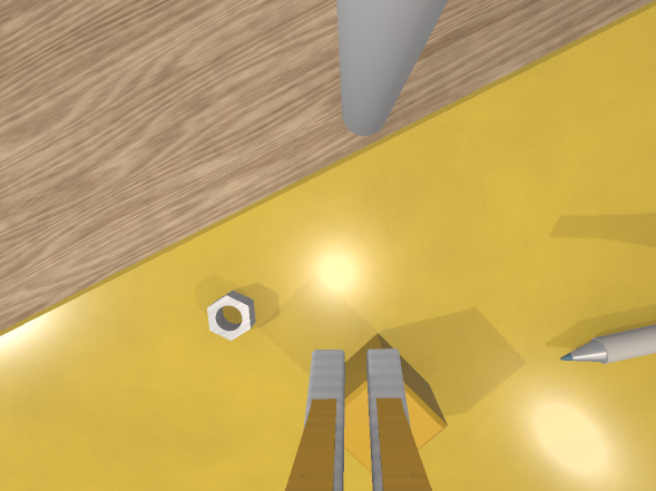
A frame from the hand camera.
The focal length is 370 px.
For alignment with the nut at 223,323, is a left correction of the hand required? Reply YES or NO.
YES.
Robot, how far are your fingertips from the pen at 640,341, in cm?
About 12.8 cm from the pen at 640,341.
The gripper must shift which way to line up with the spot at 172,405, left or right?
Going by the photo, left.
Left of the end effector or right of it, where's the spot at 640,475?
Right, that's it.
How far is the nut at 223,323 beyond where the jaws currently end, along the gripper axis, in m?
Roughly 0.052 m ahead of the tips.
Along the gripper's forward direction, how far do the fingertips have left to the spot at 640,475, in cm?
Still 2.9 cm.
